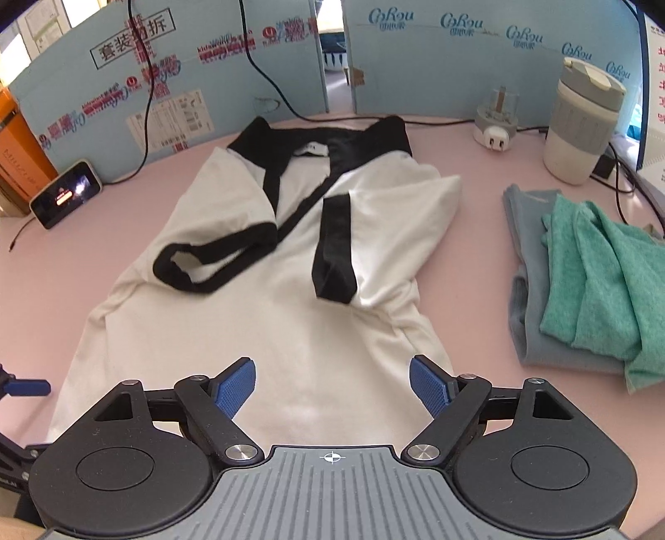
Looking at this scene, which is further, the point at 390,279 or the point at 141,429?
the point at 390,279

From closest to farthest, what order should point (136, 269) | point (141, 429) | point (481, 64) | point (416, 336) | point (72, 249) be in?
point (141, 429), point (416, 336), point (136, 269), point (481, 64), point (72, 249)

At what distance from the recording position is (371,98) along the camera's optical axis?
36.9 centimetres

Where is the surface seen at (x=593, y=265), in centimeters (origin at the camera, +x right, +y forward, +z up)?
(18.1, 16.0, 1.4)

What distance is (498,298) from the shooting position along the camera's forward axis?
22.1 cm

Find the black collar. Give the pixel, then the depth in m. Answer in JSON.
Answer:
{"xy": [320, 141], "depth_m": 0.353}

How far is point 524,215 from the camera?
0.229 meters

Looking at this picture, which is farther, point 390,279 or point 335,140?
point 335,140

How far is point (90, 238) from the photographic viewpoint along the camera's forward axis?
333 mm

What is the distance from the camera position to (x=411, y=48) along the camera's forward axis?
0.969ft

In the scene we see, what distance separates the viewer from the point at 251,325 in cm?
22.8

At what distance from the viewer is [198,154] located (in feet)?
1.272

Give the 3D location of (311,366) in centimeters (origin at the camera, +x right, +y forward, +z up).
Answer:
(-1.5, 20.5, -5.5)

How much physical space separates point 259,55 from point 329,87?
17.8 cm

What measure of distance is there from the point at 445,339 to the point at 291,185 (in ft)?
0.721

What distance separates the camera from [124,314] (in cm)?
25.0

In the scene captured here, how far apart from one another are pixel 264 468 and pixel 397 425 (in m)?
0.145

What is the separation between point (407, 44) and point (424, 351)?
35.8cm
